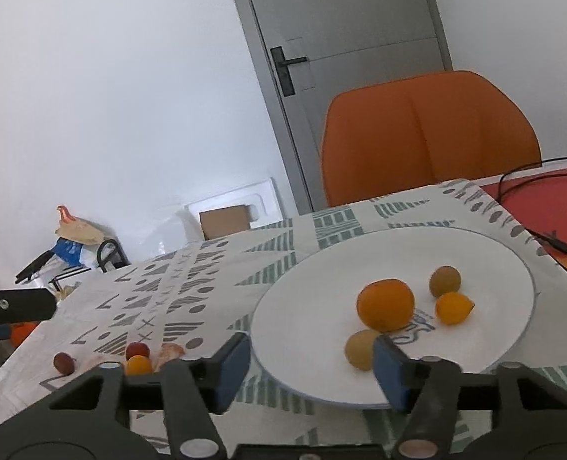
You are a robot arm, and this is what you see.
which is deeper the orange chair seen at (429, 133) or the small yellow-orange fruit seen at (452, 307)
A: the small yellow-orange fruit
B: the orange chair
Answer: B
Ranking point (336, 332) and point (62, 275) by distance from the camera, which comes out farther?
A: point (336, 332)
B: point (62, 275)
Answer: B
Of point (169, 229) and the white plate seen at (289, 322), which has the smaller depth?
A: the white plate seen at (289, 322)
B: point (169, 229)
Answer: A
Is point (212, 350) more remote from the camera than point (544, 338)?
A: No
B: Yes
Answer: B
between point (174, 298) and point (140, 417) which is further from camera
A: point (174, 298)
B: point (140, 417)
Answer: A
